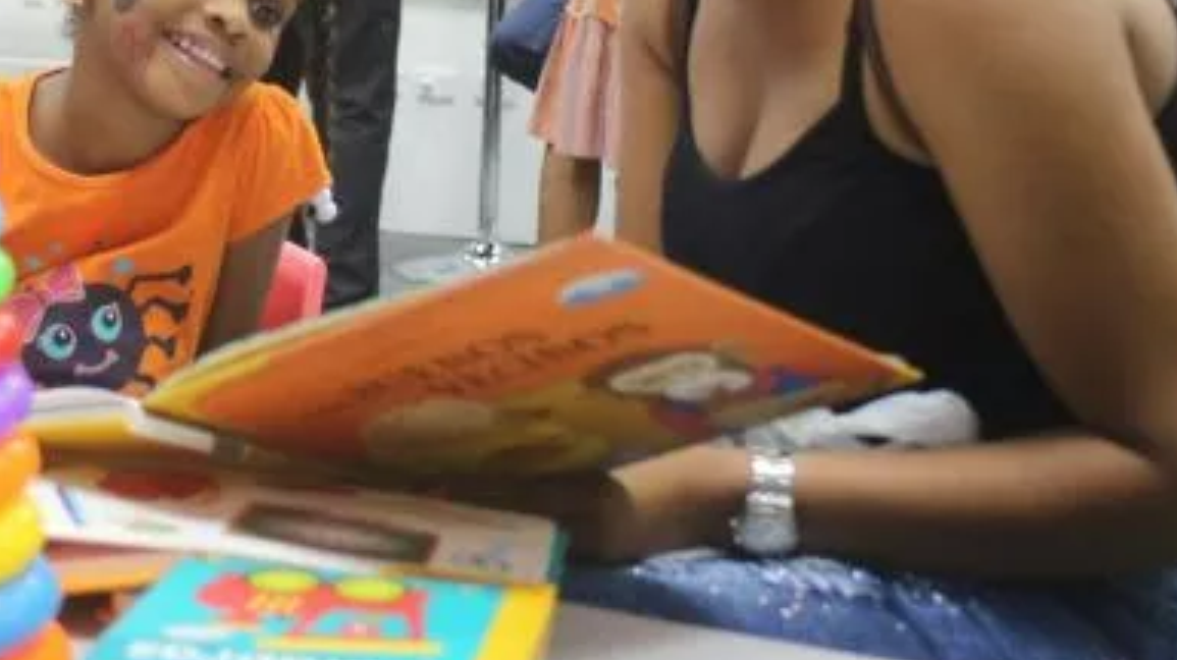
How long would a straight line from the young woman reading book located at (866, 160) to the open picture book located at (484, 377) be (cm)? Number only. 39.7
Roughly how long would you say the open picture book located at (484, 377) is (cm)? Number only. 44.0
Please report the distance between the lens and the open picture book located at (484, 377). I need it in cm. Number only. 147.2
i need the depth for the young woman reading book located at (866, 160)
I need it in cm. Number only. 176.2
